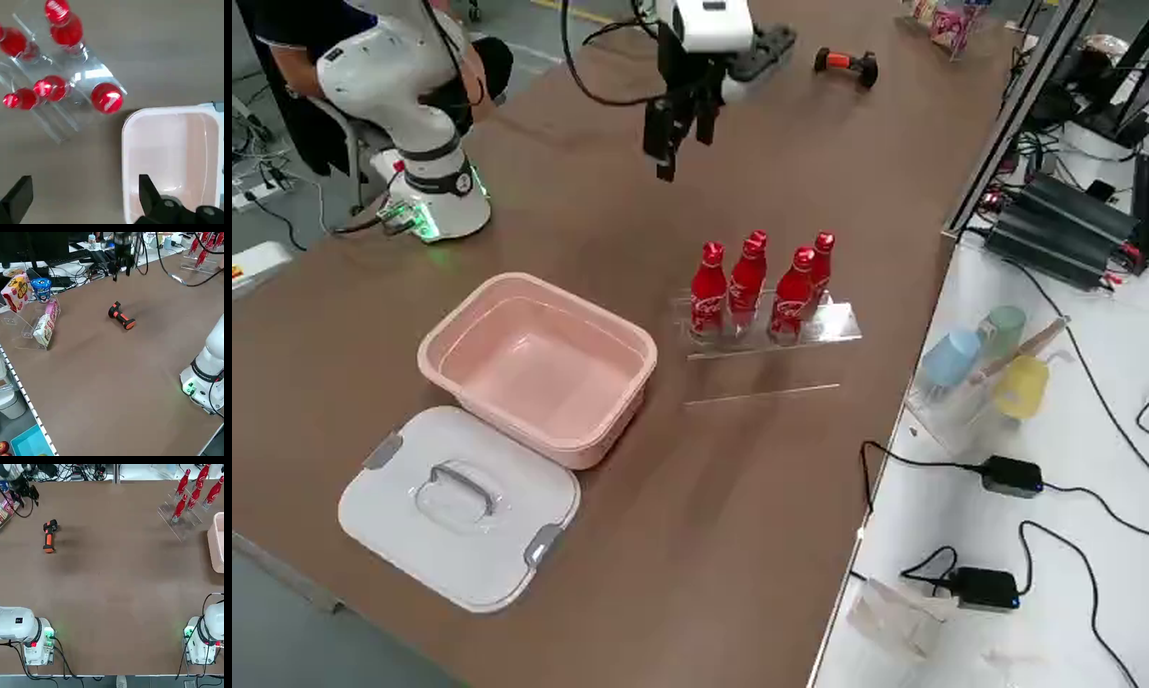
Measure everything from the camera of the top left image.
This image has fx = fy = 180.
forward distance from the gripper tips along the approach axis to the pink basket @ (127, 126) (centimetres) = 26.4
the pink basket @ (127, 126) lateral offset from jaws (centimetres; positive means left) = -7.7
